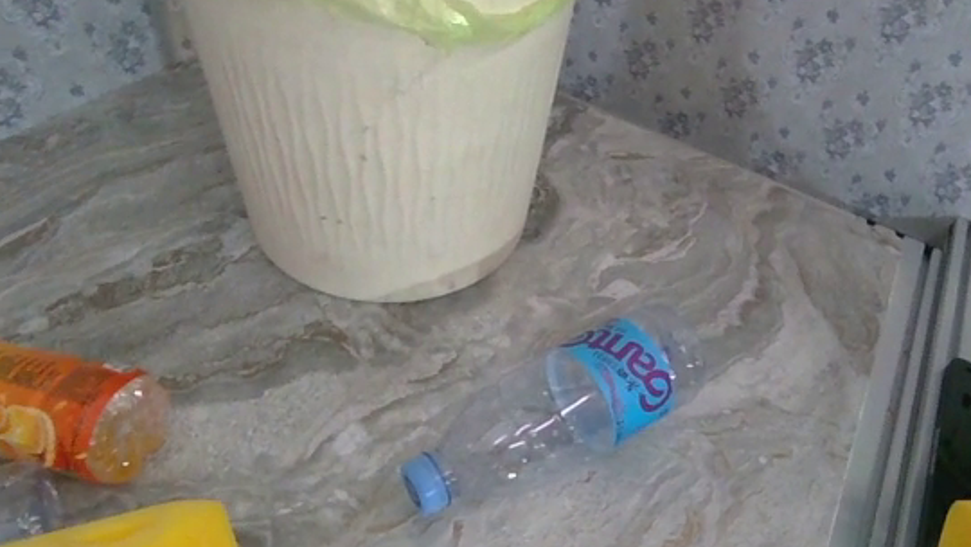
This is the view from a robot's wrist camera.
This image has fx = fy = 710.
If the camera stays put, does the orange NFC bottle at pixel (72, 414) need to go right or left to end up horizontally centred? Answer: right
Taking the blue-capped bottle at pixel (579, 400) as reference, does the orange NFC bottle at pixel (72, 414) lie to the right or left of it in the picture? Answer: left
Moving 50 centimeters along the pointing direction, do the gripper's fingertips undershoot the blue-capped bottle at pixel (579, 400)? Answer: No
